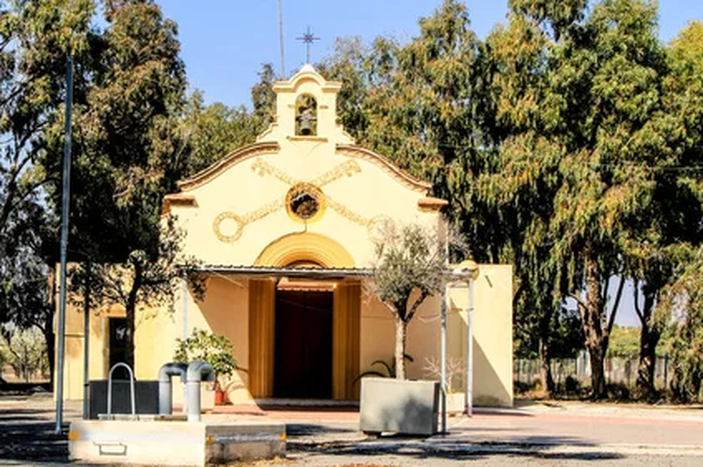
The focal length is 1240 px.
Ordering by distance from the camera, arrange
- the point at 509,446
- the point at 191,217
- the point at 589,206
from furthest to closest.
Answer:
the point at 589,206 → the point at 191,217 → the point at 509,446

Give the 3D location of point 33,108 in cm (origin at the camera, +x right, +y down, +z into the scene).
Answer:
(-1100, -434, 4301)

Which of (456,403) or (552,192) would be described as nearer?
(456,403)

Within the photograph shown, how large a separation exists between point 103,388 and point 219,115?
40.8 m

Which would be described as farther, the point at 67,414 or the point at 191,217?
the point at 191,217

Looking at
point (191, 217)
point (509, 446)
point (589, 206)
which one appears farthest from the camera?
point (589, 206)

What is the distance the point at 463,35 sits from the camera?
42.5m

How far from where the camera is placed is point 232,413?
28.8 m

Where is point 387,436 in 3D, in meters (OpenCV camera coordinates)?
(0.64, 3.65, 22.28)

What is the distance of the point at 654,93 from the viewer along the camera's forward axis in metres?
39.5

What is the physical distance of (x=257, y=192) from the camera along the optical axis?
107ft

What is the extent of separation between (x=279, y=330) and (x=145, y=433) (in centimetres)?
1798

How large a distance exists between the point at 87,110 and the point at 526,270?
1684 centimetres

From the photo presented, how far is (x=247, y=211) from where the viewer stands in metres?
32.5

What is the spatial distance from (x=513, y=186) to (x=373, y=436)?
1915 centimetres

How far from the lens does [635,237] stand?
4033 cm

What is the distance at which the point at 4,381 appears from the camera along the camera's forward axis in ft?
174

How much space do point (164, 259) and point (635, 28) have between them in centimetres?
2241

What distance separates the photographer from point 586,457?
19.1 metres

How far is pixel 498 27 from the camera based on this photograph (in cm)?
4293

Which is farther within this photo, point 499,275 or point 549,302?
point 549,302

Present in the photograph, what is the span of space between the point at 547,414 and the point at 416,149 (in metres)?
12.8

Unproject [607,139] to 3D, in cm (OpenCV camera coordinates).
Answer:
(806, -294, 3938)
